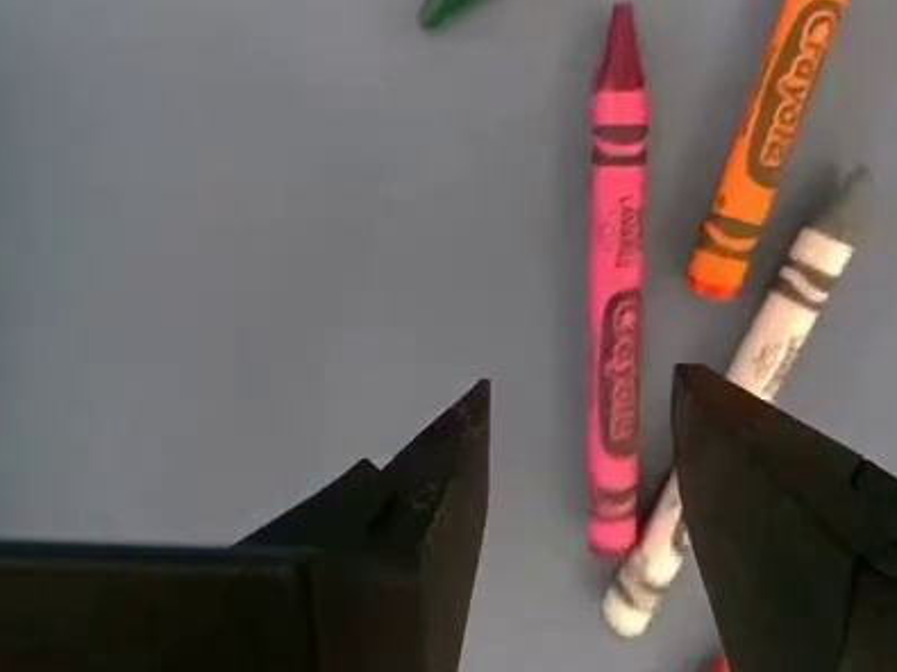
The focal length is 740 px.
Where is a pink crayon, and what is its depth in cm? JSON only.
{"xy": [621, 96], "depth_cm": 11.2}
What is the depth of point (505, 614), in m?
0.14
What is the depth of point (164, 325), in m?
0.13
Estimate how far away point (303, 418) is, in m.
0.13
